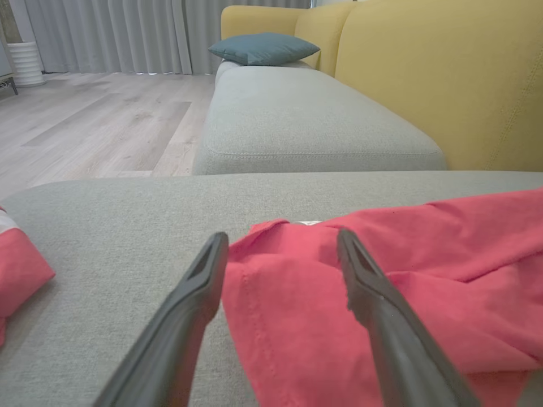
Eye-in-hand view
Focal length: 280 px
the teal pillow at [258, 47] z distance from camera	1.50 m
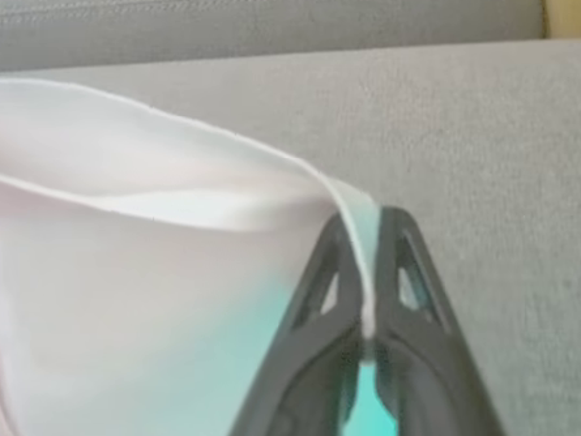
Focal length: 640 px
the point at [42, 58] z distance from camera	0.56 m
